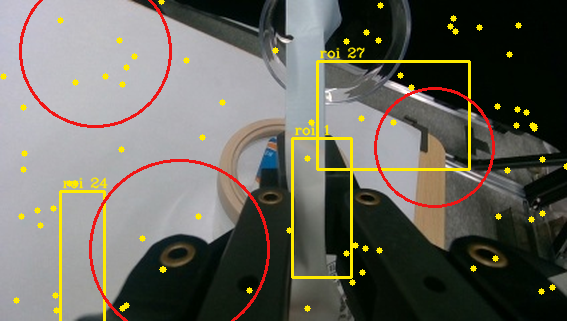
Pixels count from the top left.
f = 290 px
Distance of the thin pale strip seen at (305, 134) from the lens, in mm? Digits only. 88
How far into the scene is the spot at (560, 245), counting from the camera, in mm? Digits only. 1119
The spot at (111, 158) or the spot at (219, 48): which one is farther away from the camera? spot at (219, 48)
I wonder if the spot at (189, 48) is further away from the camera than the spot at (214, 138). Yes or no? yes
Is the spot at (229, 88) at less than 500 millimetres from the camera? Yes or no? yes
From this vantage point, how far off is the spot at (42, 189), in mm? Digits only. 217
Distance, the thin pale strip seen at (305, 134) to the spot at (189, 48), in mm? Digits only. 307
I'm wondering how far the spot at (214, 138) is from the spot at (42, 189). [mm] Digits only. 140
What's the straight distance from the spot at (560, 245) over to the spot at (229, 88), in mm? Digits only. 1453
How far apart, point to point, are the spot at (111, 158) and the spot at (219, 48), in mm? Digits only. 189
